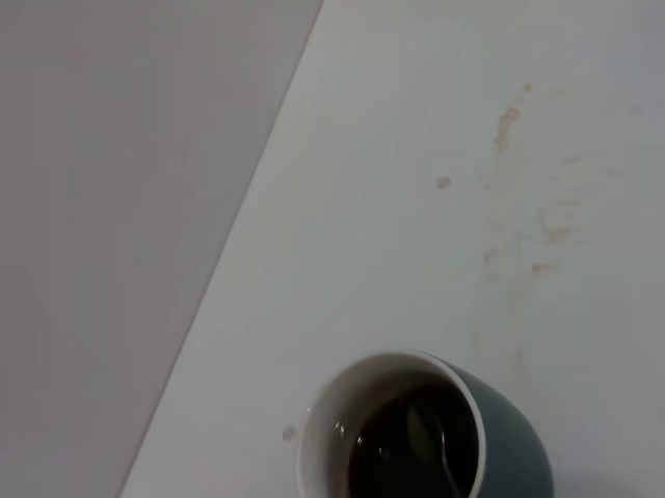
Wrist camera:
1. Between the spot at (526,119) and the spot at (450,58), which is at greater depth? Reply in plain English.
The spot at (450,58) is the more distant one.
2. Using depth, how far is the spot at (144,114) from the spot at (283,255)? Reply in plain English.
It's about 131 mm.
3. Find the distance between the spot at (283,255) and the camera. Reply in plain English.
Around 443 mm.
